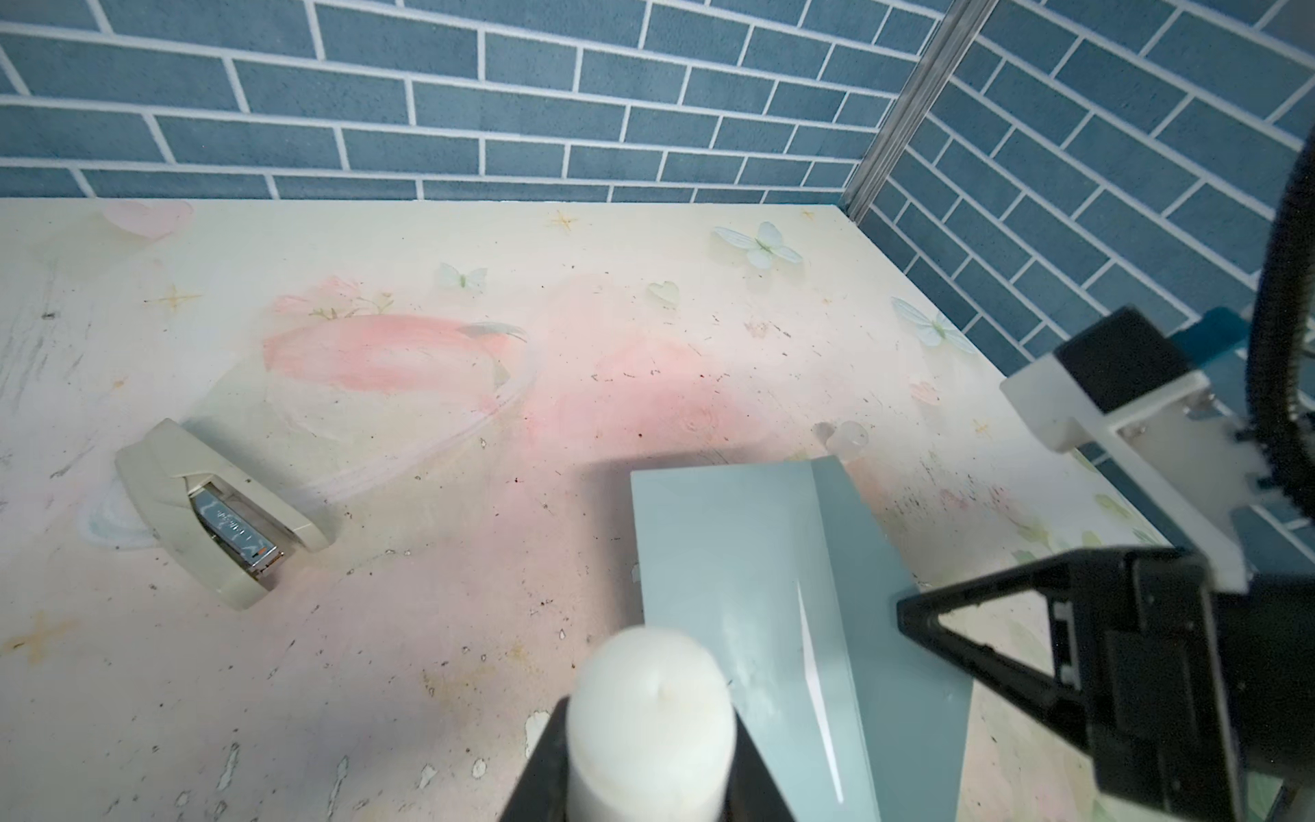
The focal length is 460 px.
Operator: check: width of the cream stapler < 1 inch? (yes/no)
Robot: no
Operator: distance from camera to the cream stapler? [inches]
Robot: 9.3 inches
